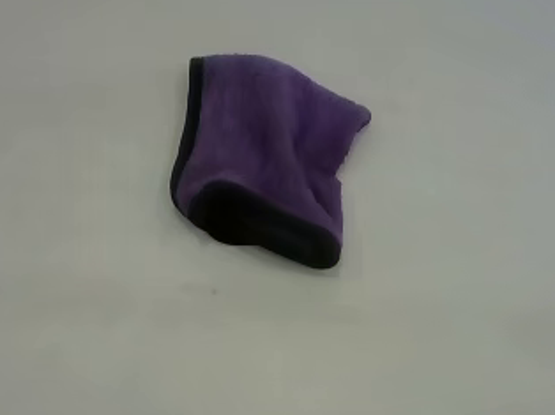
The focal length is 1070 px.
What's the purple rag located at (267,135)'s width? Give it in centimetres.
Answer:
Approximately 8.5 cm
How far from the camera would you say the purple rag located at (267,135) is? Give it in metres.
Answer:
Approximately 0.588 m
